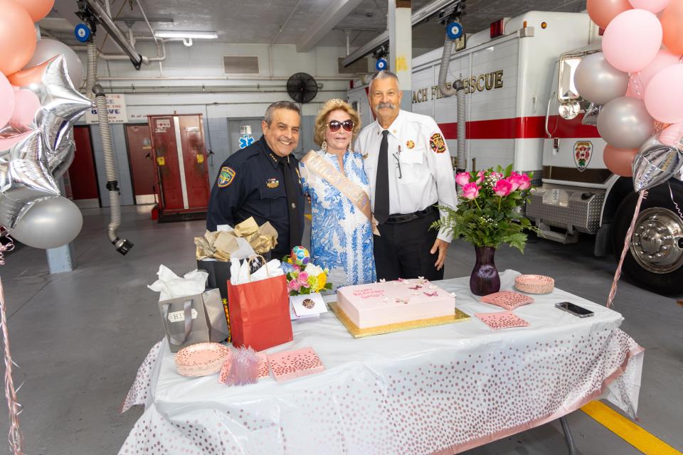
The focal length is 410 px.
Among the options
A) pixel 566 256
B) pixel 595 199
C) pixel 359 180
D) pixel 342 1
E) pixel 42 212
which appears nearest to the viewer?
pixel 42 212

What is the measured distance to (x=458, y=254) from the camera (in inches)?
205

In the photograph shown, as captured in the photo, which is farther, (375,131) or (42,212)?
(375,131)

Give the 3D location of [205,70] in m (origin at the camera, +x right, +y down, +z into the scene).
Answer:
(-3.52, -4.06, 10.64)

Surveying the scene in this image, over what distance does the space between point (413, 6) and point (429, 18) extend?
2557 millimetres

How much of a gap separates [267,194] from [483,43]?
161 inches

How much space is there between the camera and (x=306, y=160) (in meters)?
2.12

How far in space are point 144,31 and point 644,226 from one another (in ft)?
33.0

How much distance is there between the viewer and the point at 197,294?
1.30 m

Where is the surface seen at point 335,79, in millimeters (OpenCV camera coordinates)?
(-171, -4184, 11609)

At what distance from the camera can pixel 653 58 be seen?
1.66 metres

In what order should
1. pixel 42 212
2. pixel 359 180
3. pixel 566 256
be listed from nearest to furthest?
pixel 42 212 < pixel 359 180 < pixel 566 256

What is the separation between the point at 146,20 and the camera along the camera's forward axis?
320 inches

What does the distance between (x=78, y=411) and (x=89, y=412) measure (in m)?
0.07

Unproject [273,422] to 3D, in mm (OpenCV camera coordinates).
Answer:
(-187, 537, 1131)

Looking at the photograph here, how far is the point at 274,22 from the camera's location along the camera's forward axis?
898 cm

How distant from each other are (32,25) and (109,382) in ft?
7.08

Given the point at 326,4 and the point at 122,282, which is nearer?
the point at 122,282

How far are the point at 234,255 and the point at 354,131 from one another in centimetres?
113

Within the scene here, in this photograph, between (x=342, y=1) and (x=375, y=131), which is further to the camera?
(x=342, y=1)

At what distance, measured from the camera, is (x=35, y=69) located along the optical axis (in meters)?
1.34

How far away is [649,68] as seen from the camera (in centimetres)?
168

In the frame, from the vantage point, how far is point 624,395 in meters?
1.67
